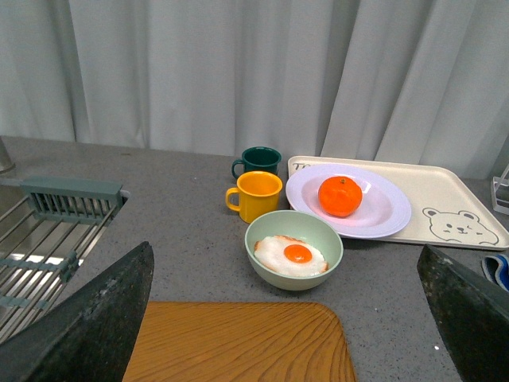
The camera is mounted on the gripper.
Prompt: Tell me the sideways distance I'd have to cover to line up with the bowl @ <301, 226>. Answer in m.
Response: 0.063 m to the right

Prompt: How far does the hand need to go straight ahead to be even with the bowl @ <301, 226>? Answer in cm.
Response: 32.4 cm

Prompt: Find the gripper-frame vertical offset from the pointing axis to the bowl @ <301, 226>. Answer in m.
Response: 0.221 m down

